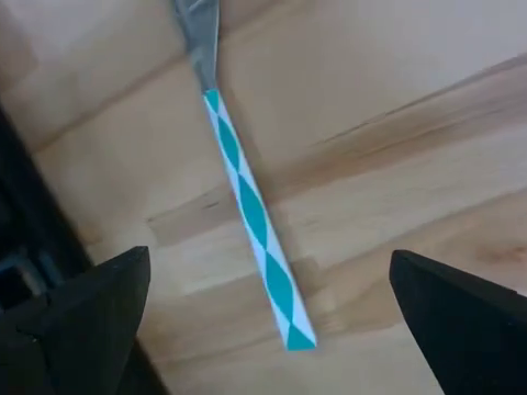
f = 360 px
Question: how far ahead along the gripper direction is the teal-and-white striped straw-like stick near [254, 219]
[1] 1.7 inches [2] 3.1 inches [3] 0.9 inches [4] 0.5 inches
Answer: 1

